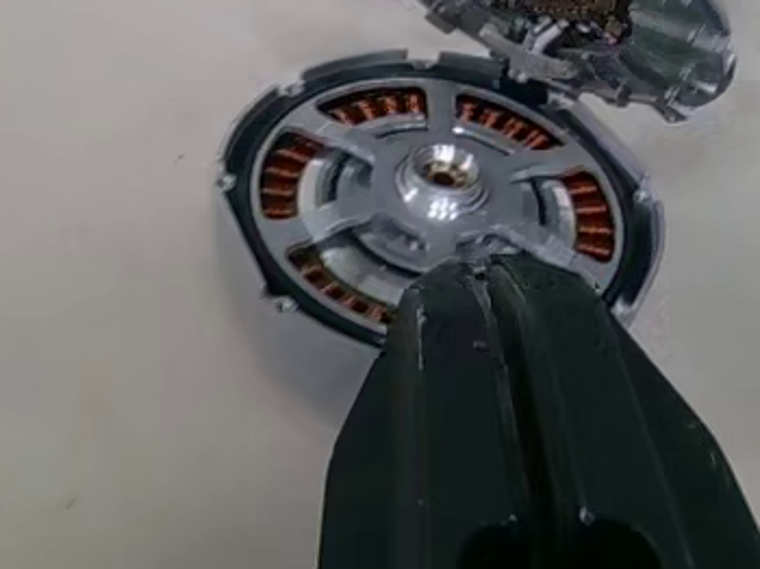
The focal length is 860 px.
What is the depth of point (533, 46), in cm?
16.6
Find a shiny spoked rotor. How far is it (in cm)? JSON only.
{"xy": [383, 168], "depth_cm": 15.9}
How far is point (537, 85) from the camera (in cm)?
16.4
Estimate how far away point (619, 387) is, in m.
0.072
